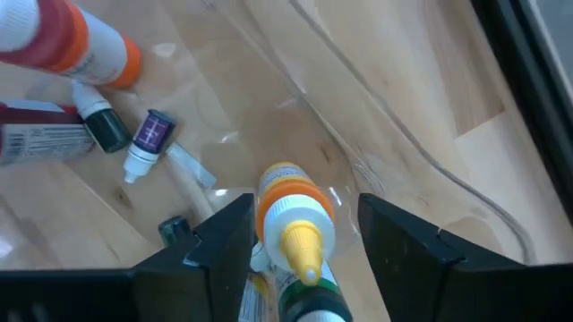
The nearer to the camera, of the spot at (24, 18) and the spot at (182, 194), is the spot at (24, 18).
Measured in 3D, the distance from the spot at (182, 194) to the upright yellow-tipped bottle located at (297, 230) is 12.5 cm.
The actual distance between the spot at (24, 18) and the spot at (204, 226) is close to 9.9 cm.
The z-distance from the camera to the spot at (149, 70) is 19.3 cm.
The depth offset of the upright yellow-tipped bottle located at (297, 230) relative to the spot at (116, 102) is -9.0 cm.
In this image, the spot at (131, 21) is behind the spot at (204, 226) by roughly 11.1 cm.
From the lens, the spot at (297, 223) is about 10.6 cm away.
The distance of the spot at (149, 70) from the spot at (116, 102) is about 3.1 cm.
